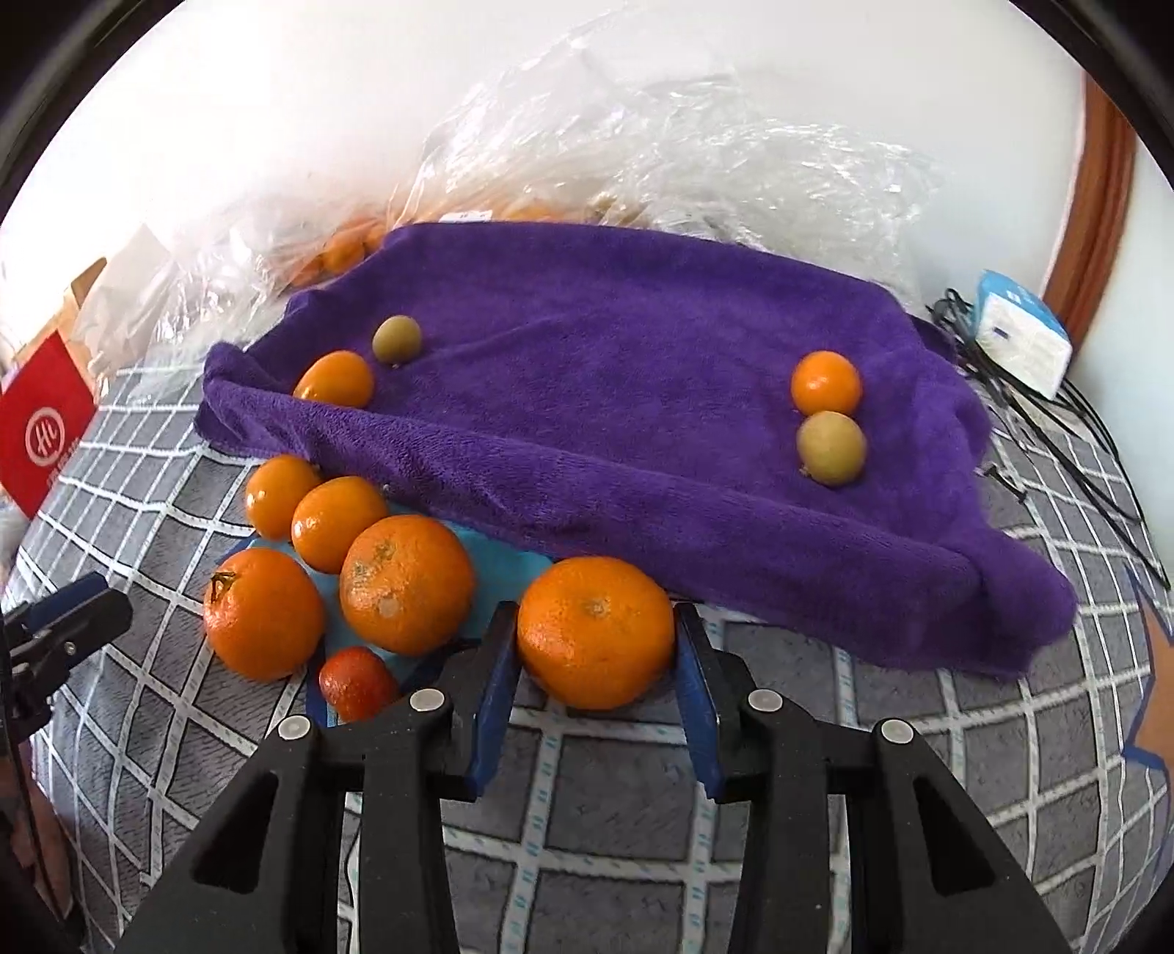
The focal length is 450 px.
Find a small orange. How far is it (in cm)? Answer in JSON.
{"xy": [596, 641], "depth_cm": 9.3}
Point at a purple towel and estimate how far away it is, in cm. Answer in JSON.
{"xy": [596, 395], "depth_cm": 18.8}
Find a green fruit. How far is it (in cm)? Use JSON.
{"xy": [833, 448], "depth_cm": 14.7}
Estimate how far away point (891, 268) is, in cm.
27.4
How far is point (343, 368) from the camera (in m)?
0.167
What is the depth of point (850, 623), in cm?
11.5
